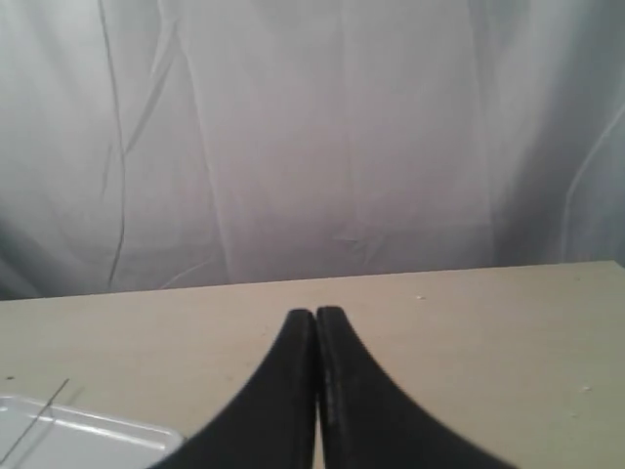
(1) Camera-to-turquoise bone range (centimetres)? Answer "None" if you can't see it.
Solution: None
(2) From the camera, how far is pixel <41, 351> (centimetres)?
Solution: Approximately 62.6 centimeters.
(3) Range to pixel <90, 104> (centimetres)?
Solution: Estimated at 81.9 centimeters.
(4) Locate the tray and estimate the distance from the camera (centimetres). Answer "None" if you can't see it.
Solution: <67, 430>, 47.1 centimeters
